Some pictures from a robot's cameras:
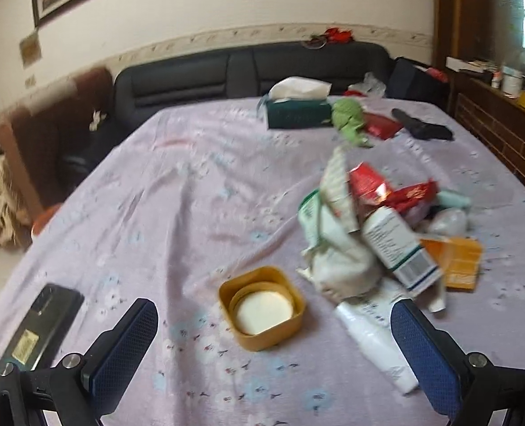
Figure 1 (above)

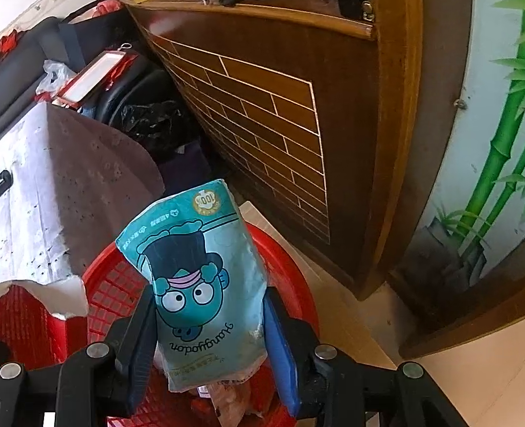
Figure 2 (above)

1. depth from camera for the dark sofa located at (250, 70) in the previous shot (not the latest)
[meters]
1.456 m
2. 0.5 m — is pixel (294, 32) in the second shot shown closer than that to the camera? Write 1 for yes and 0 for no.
1
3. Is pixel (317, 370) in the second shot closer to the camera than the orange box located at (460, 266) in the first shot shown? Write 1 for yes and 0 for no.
1
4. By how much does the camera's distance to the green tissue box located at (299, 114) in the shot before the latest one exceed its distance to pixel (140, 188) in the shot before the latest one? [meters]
0.109 m
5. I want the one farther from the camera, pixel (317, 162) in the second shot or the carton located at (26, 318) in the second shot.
pixel (317, 162) in the second shot
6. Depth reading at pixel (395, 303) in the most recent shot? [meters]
0.892 m
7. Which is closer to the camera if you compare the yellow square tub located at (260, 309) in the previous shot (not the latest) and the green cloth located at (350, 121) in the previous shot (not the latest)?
the yellow square tub
